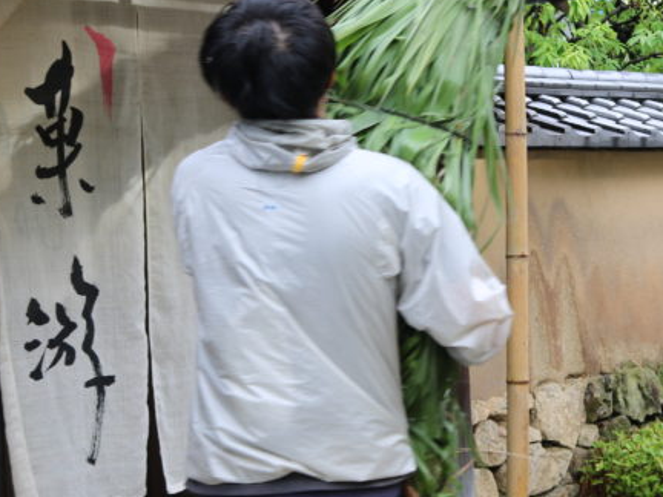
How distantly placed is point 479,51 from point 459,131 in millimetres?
236

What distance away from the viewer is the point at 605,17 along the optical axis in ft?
49.5

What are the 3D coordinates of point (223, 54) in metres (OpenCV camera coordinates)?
(-0.23, -0.42, 3.02)

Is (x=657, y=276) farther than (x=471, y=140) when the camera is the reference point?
Yes

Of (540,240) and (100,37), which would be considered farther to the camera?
(540,240)

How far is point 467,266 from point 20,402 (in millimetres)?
2821

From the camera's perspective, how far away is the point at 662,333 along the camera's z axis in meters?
9.81

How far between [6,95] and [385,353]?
2716 millimetres

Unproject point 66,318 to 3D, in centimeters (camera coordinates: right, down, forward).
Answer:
(-103, 27, 552)

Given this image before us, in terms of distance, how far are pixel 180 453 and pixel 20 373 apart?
3.14 ft

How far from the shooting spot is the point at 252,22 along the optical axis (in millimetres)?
3012

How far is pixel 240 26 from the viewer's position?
302 cm

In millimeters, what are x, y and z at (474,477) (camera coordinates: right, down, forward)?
(819, 1306, 7888)

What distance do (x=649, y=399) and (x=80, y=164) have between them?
5.14 metres

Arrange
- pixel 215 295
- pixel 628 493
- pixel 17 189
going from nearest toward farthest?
pixel 215 295 → pixel 17 189 → pixel 628 493

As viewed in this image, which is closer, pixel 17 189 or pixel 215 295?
pixel 215 295

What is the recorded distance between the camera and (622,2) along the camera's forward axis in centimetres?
1513

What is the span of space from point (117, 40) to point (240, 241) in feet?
9.41

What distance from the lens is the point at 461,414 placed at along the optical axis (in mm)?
3576

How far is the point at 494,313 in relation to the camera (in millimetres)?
3070

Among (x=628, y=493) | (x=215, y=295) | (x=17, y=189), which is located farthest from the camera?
(x=628, y=493)

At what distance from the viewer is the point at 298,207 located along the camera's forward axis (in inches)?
117

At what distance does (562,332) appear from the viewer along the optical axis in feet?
29.2
